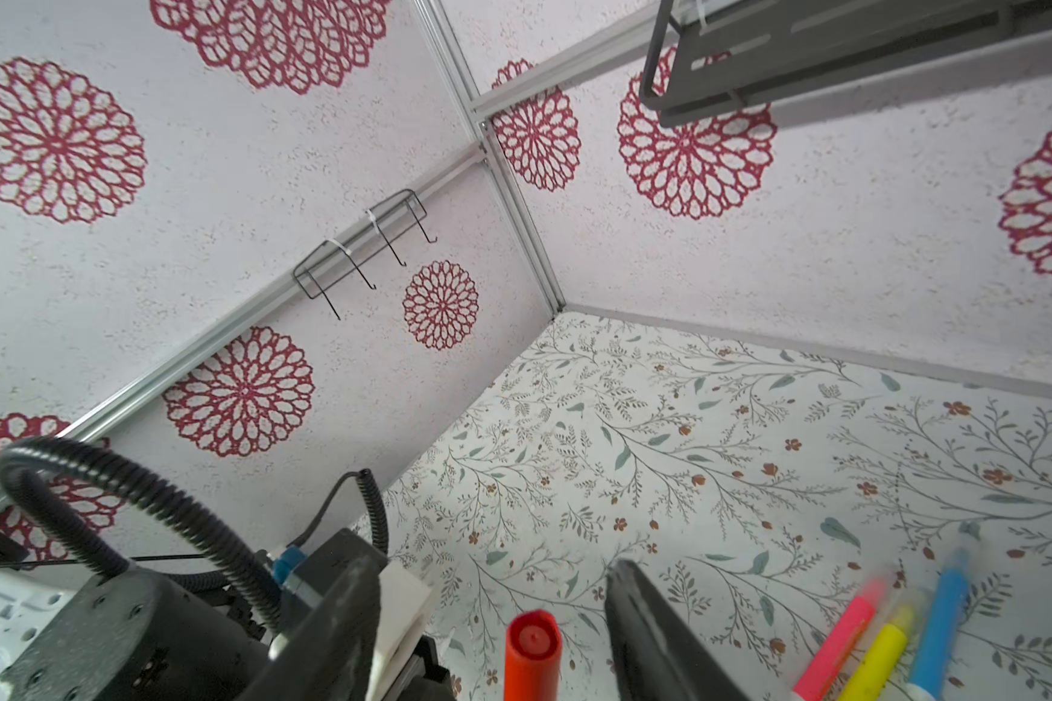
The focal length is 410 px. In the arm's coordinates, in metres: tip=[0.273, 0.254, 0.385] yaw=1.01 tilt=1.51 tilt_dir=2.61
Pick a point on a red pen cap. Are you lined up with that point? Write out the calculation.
Red pen cap: pixel (531, 634)
Spot straight below the gripper: (548, 654)
Error right in the picture ≈ -0.006 m
Error up in the picture ≈ 0.007 m
Picture right, in the arm's axes = (cos(yaw), sin(yaw)) = (cos(1.01), sin(1.01)) = (0.532, 0.847)
Picture up, in the arm's axes = (-sin(yaw), cos(yaw)) = (-0.847, 0.532)
Move = error right × picture right + error up × picture up = -0.006 × (0.532, 0.847) + 0.007 × (-0.847, 0.532) = (-0.009, -0.001) m
Goal = tip + move = (0.273, 0.254) + (-0.009, -0.001) = (0.264, 0.253) m
Length of the move = √((-0.009)² + (-0.001)²) = 0.009 m
Lined up (within 0.02 m)? 0.009 < 0.02, so yes
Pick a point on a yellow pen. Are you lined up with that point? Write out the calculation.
Yellow pen: pixel (865, 685)
Spot straight below the gripper: (548, 654)
Error right in the picture ≈ 0.129 m
Error up in the picture ≈ 0.082 m (as if seen from straight overhead; perspective puts the point's pixel below the landing spot)
Picture right, in the arm's axes = (cos(yaw), sin(yaw)) = (cos(1.01), sin(1.01)) = (0.532, 0.847)
Picture up, in the arm's axes = (-sin(yaw), cos(yaw)) = (-0.847, 0.532)
Move = error right × picture right + error up × picture up = 0.129 × (0.532, 0.847) + 0.082 × (-0.847, 0.532) = (-0.001, 0.153) m
Goal = tip + move = (0.273, 0.254) + (-0.001, 0.153) = (0.272, 0.407) m
Length of the move = √((-0.001)² + 0.153²) = 0.153 m
Lined up (within 0.02 m)? 0.153 ≥ 0.02, so no
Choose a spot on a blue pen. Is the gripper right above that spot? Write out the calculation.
Blue pen: pixel (929, 665)
Spot straight below the gripper: (548, 654)
Error right in the picture ≈ 0.173 m
Error up in the picture ≈ 0.085 m (as if seen from straight overhead; perspective puts the point's pixel below the landing spot)
Picture right, in the arm's axes = (cos(yaw), sin(yaw)) = (cos(1.01), sin(1.01)) = (0.532, 0.847)
Picture up, in the arm's axes = (-sin(yaw), cos(yaw)) = (-0.847, 0.532)
Move = error right × picture right + error up × picture up = 0.173 × (0.532, 0.847) + 0.085 × (-0.847, 0.532) = (0.020, 0.192) m
Goal = tip + move = (0.273, 0.254) + (0.020, 0.192) = (0.293, 0.446) m
Length of the move = √(0.020² + 0.192²) = 0.193 m
Lined up (within 0.02 m)? 0.193 ≥ 0.02, so no
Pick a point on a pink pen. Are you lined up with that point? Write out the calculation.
Pink pen: pixel (817, 680)
Spot straight below the gripper: (548, 654)
Error right in the picture ≈ 0.101 m
Error up in the picture ≈ 0.091 m (as if seen from straight overhead; perspective puts the point's pixel below the landing spot)
Picture right, in the arm's axes = (cos(yaw), sin(yaw)) = (cos(1.01), sin(1.01)) = (0.532, 0.847)
Picture up, in the arm's axes = (-sin(yaw), cos(yaw)) = (-0.847, 0.532)
Move = error right × picture right + error up × picture up = 0.101 × (0.532, 0.847) + 0.091 × (-0.847, 0.532) = (-0.023, 0.134) m
Goal = tip + move = (0.273, 0.254) + (-0.023, 0.134) = (0.250, 0.388) m
Length of the move = √((-0.023)² + 0.134²) = 0.136 m
Lined up (within 0.02 m)? 0.136 ≥ 0.02, so no
